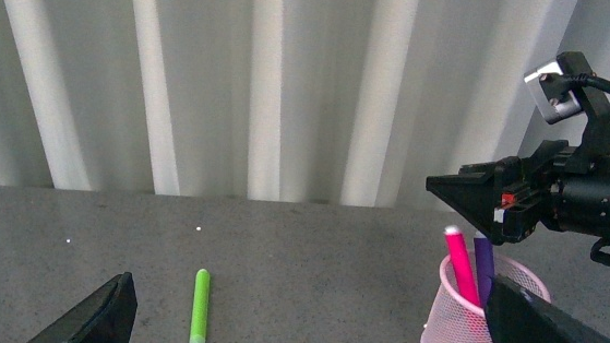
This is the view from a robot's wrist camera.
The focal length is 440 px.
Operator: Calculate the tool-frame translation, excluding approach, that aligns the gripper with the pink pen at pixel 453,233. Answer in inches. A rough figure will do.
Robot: Right by 6 in / down by 5 in
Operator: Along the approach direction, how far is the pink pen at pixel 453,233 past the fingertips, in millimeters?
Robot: 226 mm
